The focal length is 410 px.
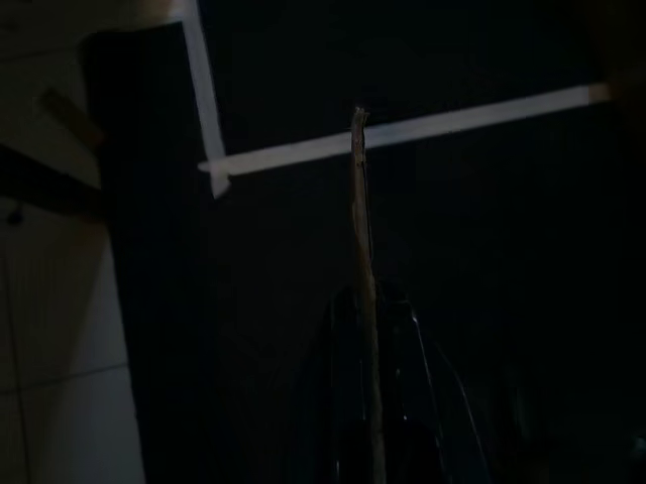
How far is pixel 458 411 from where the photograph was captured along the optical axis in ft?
0.228

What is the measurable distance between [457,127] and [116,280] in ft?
2.088

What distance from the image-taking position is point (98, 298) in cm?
66.5

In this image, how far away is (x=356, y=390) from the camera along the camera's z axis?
7.2cm

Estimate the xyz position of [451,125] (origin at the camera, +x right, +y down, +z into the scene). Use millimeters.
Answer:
(219, -207, 719)

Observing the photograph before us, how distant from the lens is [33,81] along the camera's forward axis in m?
0.744

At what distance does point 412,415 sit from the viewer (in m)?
0.068

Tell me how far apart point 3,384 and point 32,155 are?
1.252ft

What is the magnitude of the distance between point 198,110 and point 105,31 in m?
0.250

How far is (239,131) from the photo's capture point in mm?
709

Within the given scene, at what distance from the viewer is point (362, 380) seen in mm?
74

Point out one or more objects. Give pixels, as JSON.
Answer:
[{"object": "thin flat brown scrap", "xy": [359, 202]}]

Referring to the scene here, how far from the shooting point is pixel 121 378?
0.648 meters

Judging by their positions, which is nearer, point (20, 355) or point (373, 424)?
point (373, 424)

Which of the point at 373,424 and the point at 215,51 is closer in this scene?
the point at 373,424

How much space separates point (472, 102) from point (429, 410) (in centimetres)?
76.2

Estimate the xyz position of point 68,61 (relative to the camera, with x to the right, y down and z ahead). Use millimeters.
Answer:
(-480, -338, 750)
